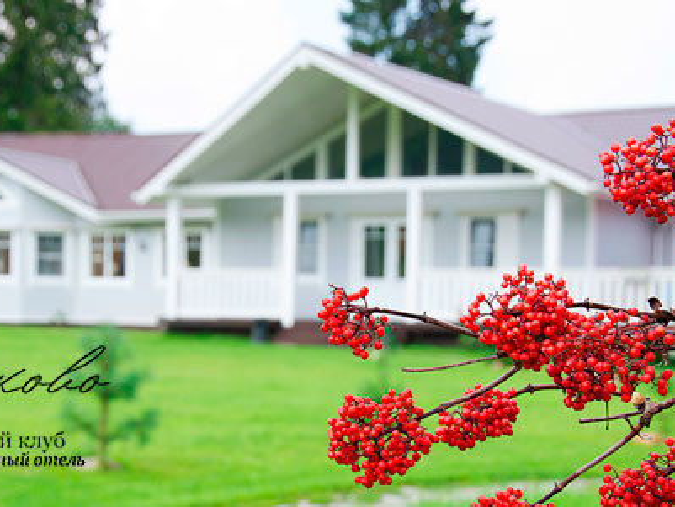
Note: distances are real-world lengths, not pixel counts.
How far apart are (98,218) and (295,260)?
21.4 feet

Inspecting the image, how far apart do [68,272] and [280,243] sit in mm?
5966

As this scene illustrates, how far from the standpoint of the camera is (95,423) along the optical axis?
7599mm

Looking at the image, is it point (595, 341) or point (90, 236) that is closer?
point (595, 341)

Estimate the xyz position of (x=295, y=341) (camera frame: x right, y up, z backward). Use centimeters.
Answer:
(-76, -157, -1915)

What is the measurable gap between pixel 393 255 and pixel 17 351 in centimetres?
721

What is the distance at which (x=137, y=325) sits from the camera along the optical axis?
79.0 ft

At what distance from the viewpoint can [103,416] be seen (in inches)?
298

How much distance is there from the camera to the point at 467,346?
57.2 ft

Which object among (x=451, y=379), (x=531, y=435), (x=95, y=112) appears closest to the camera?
(x=531, y=435)

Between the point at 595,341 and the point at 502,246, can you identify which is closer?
the point at 595,341

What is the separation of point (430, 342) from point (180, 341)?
15.1 feet

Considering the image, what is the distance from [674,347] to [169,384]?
11.3m

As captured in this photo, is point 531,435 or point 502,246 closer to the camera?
point 531,435

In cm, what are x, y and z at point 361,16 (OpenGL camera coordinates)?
(87, 872, -3913)

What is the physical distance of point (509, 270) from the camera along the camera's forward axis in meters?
18.6

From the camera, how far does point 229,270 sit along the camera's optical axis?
65.2 feet

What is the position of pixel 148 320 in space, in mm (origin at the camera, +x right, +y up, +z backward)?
(-4256, -1520, -24020)

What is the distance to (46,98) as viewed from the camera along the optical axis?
3881 centimetres

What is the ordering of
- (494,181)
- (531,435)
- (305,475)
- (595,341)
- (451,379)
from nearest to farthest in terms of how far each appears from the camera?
1. (595,341)
2. (305,475)
3. (531,435)
4. (451,379)
5. (494,181)

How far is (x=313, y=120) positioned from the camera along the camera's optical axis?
1965 centimetres

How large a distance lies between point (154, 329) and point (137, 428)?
1643cm

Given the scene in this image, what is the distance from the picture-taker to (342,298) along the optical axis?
1.96m
